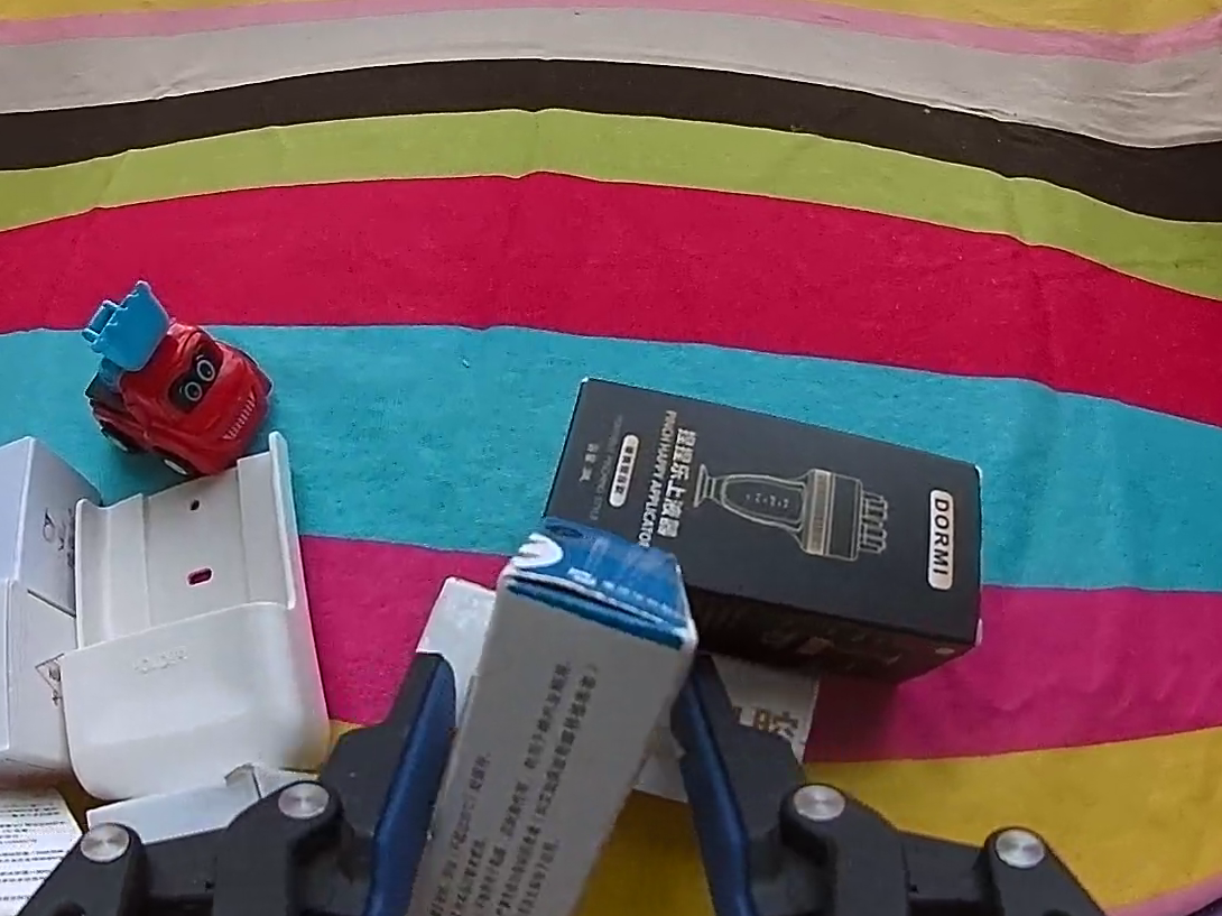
Q1. hey which is further back, the red toy digger or the white dental box at [762, 703]
A1. Probably the red toy digger.

Q2. I need the width of the black DORMI box at [779, 535].
A2. Something like 4.7 cm.

Q3. Could you estimate how far the white plastic holder is from the camera?
A3. I'd say 12.9 cm.

Q4. The red toy digger at [179, 400] from the white dental box at [762, 703], distance?
A4. They're about 15.1 cm apart.

